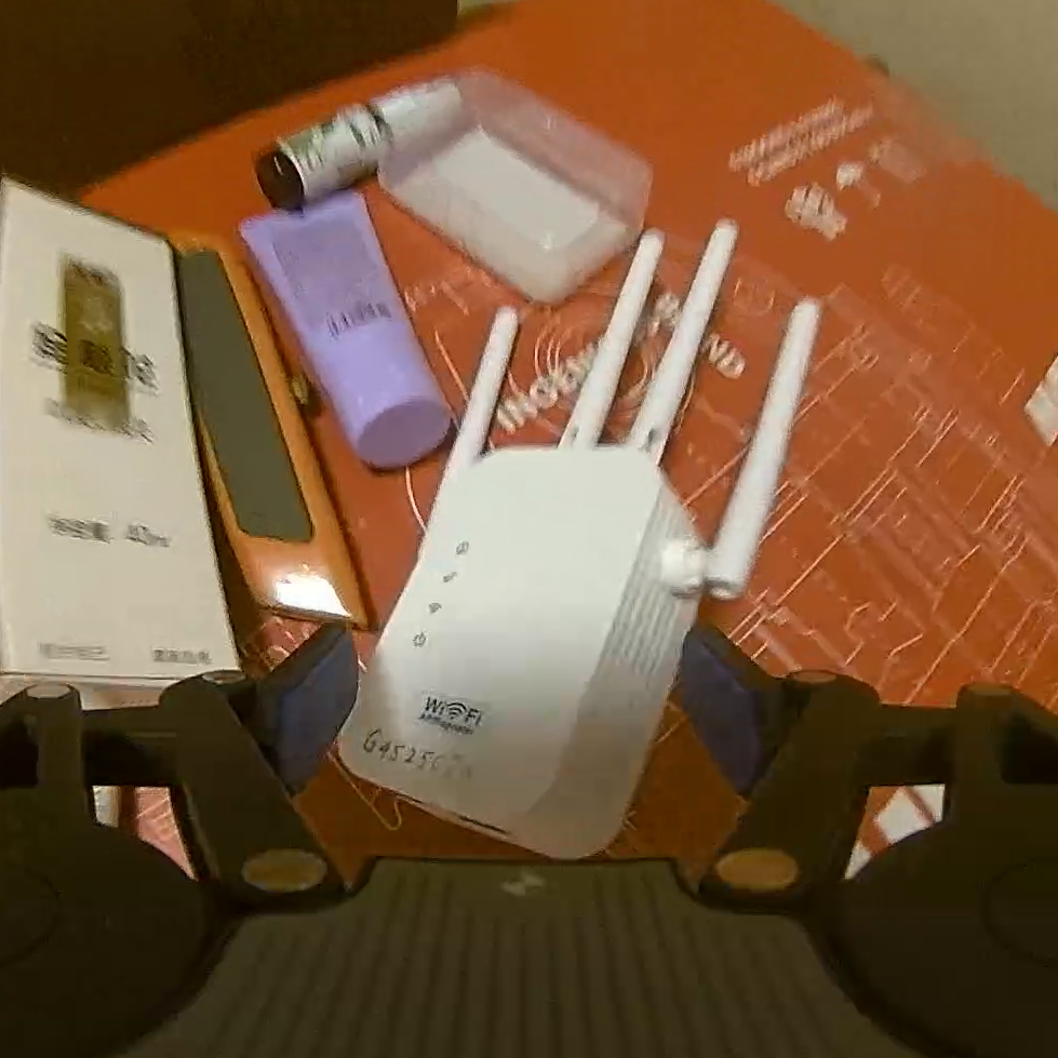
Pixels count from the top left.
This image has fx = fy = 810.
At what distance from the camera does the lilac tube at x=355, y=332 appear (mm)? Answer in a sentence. Seen from the camera, the lilac tube at x=355, y=332 lies at a depth of 220 millimeters.
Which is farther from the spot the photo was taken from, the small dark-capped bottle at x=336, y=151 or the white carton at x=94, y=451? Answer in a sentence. Between the small dark-capped bottle at x=336, y=151 and the white carton at x=94, y=451, the more distant from the lens is the small dark-capped bottle.
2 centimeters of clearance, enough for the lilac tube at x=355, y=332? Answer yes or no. no
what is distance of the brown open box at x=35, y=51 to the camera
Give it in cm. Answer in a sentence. The camera is separated from the brown open box at x=35, y=51 by 21.1 centimeters.
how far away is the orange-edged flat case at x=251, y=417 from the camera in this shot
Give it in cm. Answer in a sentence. The orange-edged flat case at x=251, y=417 sits 21.3 centimeters from the camera.
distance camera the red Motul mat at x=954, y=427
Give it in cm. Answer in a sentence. The red Motul mat at x=954, y=427 lies at roughly 26.2 centimeters from the camera.
